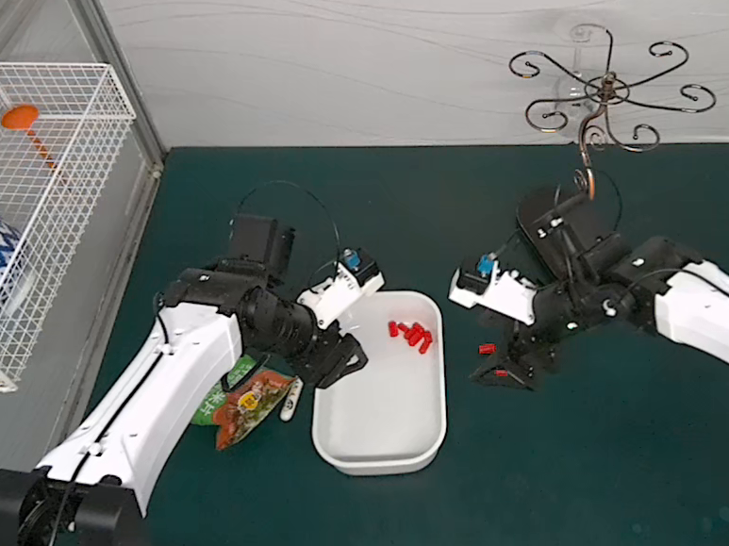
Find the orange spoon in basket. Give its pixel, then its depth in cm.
(24, 116), 80.9 cm
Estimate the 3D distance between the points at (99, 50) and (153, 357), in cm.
72.0
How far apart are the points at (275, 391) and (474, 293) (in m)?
0.354
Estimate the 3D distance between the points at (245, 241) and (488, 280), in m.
0.247
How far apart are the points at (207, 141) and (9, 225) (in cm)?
64.3
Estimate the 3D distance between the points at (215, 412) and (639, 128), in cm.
62.3
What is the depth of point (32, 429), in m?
0.909
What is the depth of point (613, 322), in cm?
63.3
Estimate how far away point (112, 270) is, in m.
1.131
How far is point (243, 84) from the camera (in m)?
1.162
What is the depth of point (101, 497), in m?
0.420
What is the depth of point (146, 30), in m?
1.073
